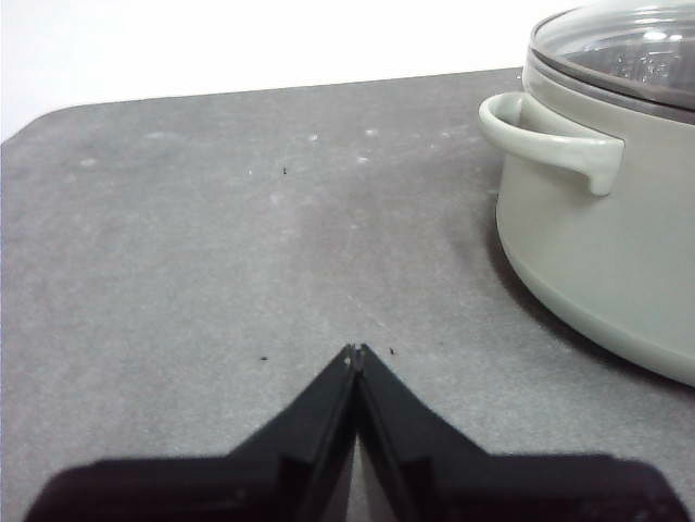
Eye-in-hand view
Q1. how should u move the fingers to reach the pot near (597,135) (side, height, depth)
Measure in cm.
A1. The pot is 9.9 cm to the right, 4.9 cm up and 9.3 cm forward.

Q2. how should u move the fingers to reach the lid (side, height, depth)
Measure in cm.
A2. The lid is 17.8 cm to the right, 8.9 cm up and 23.3 cm forward.

